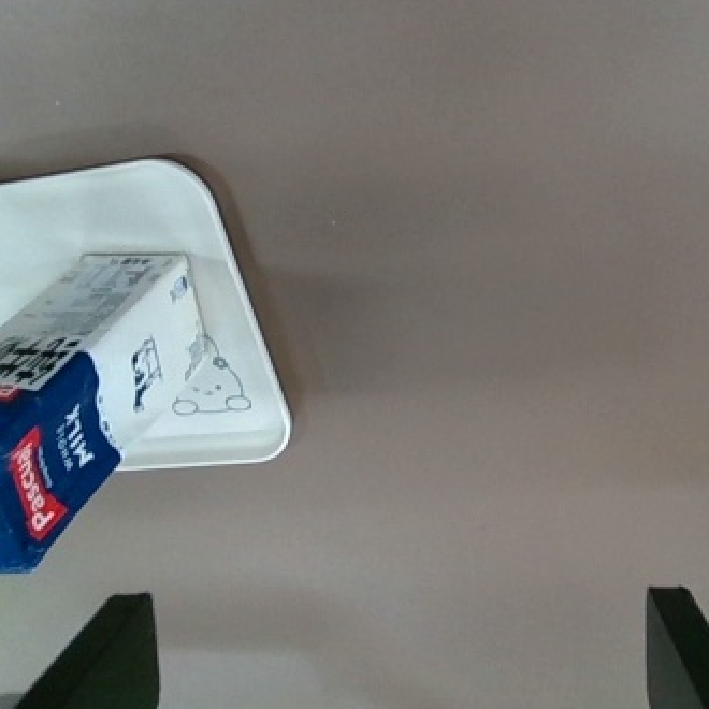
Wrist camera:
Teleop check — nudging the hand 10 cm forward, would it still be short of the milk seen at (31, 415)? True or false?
True.

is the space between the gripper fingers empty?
yes, nothing between them

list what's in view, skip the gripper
milk carton, white tray, plain tabletop

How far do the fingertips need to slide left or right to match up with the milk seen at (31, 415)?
18 cm left.

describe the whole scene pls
A blue and white Pascual milk carton lies on a white tray with a cartoon drawing on it, at the left edge of the view. The rest of the surface is a plain greyish-brown and looks empty. Two dark gripper fingers show at the bottom corners.

